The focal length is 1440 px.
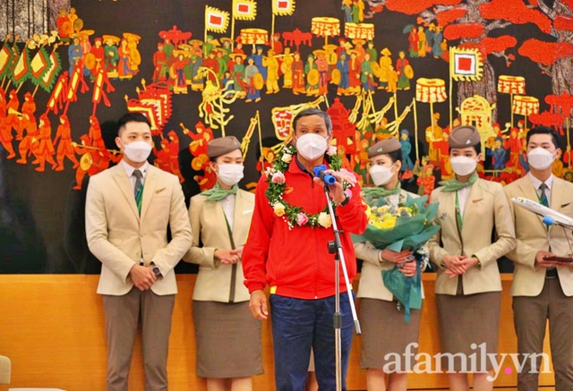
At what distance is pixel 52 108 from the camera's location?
11120 millimetres

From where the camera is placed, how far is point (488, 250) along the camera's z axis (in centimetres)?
1076

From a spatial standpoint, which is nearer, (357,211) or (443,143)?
(357,211)

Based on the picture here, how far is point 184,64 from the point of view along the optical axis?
450 inches

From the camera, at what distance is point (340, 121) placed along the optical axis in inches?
465

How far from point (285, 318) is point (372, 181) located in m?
4.43

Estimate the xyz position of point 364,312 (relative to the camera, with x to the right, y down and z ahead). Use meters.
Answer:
(0.59, 0.89, 10.86)

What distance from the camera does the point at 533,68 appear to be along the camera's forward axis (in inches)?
489

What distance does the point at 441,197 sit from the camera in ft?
36.8

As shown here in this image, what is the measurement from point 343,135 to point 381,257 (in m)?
1.63

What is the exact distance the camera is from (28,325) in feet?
35.6

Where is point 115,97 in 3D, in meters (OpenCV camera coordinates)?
(-1.34, -0.76, 11.25)

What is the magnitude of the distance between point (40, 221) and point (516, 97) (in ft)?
13.8

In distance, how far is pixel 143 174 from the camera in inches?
421

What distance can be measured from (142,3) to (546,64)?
11.7ft

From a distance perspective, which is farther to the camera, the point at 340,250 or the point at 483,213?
the point at 483,213

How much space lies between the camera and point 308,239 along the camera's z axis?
24.4 ft

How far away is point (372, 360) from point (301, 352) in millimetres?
3524

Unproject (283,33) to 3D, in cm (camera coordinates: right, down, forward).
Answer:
(-3, -132, 1172)

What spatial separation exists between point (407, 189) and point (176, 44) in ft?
7.43

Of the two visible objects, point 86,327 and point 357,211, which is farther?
point 86,327
